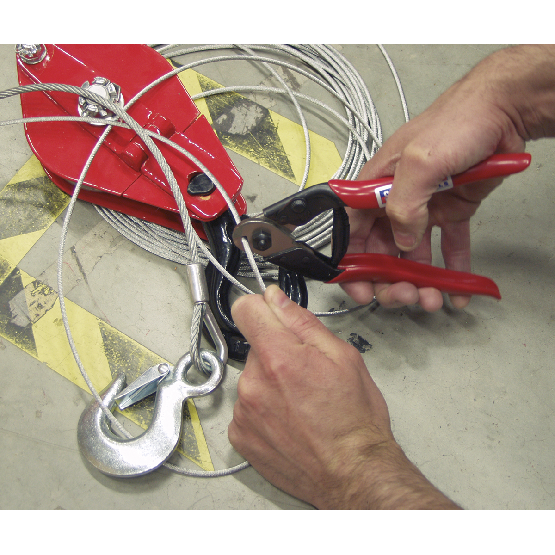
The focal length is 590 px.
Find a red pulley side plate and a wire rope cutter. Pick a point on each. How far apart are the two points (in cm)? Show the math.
Red pulley side plate: pixel (122, 146), depth: about 41.1 cm
Wire rope cutter: pixel (361, 263), depth: about 38.2 cm
Offset across the image: about 18.1 cm
Depth offset = 41.1 - 38.2 = 2.9 cm
Distance = sqrt(offset across the image^2 + depth offset^2) = sqrt(18.1^2 + 2.9^2) = 18.3 cm
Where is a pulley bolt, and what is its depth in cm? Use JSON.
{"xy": [98, 108], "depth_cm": 40.9}
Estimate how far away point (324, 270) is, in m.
0.374
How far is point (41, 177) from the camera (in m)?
0.442
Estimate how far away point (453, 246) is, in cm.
41.0
